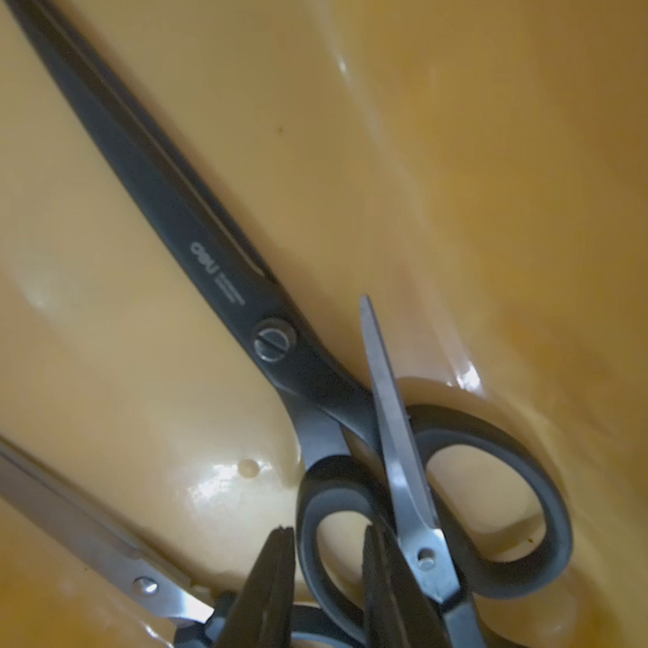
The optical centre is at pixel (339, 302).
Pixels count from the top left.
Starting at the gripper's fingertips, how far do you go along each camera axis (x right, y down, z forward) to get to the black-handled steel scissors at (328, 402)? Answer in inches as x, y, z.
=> (-0.1, -1.3, -0.3)
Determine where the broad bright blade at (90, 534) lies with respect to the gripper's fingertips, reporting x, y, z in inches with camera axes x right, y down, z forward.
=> (-2.8, 0.3, 0.6)
